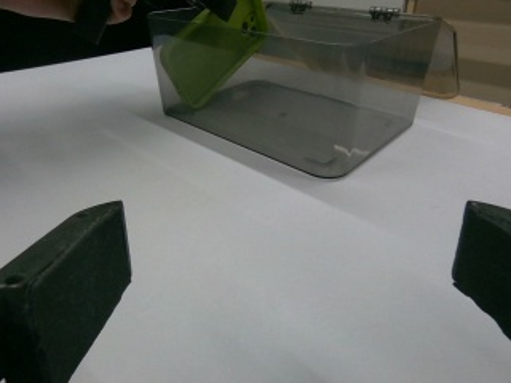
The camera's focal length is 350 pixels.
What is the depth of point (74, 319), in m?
0.066
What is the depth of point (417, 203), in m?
0.239
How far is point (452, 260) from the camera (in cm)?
19.3
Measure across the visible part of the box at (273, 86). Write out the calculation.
True size ≈ 25.0 cm
Edges: (159, 79), (419, 97)
Size in pixels = √((419 - 159)² + (97 - 79)²) = 261 px
